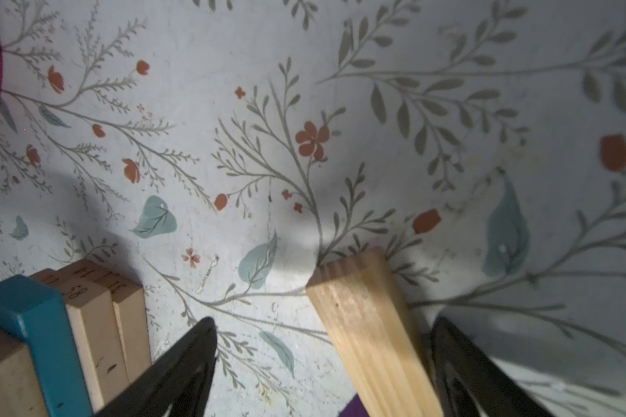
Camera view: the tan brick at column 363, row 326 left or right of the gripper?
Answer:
The answer is right.
